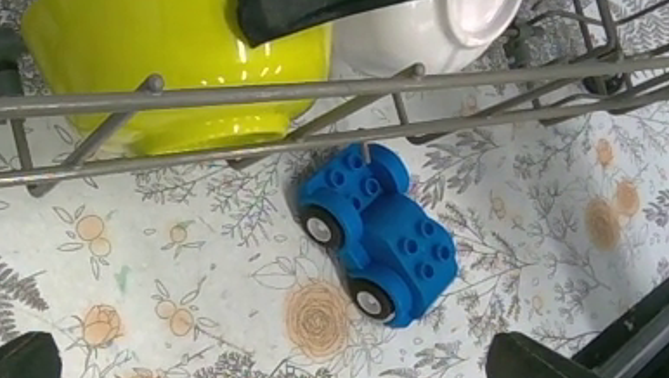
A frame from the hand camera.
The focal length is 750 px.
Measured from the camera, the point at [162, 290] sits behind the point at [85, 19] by 4.6 inches.
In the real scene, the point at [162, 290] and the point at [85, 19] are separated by 6.0 inches, point to point.
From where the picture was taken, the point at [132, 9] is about 8.7 inches away.
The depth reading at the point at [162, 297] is 13.4 inches.
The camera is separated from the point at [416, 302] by 15.4 inches.
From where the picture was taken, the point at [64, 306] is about 12.4 inches away.
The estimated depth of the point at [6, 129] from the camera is 12.5 inches.
